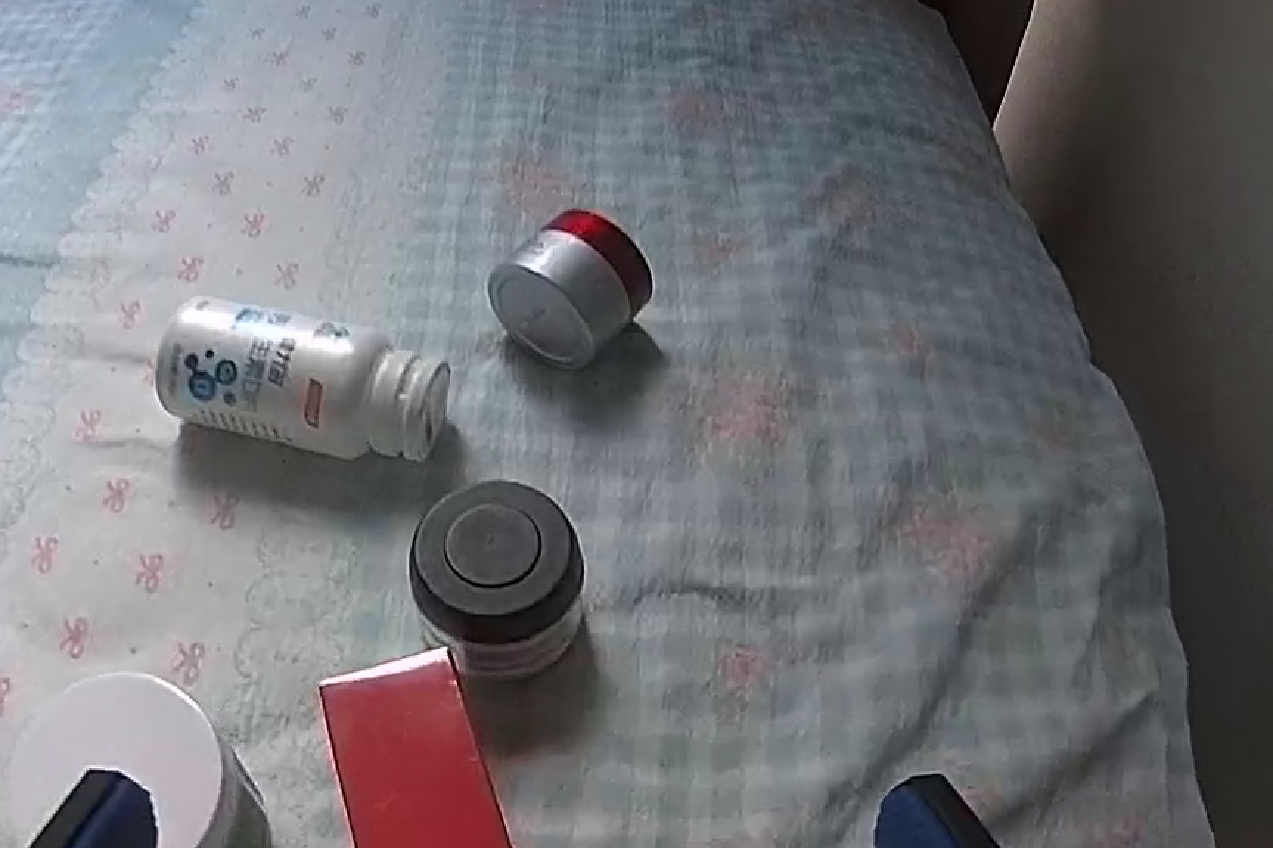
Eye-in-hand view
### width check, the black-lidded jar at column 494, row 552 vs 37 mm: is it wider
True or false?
True

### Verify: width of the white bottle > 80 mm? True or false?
False

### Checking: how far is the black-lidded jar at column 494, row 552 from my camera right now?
275 mm

